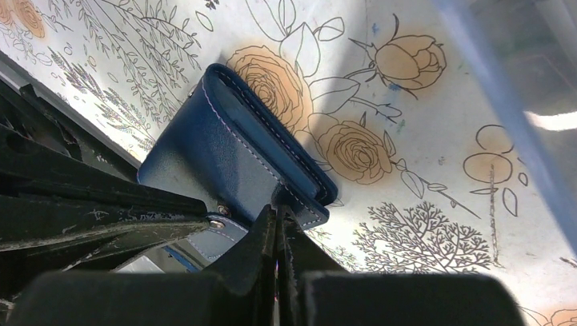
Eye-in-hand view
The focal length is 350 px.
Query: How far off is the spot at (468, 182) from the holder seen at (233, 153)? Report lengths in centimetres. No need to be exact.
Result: 9 cm
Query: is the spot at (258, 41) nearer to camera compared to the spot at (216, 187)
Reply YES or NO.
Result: YES
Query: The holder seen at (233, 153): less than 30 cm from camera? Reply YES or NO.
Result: YES
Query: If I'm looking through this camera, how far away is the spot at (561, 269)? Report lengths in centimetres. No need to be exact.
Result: 11 cm
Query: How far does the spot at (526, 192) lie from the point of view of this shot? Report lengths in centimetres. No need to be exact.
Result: 10 cm
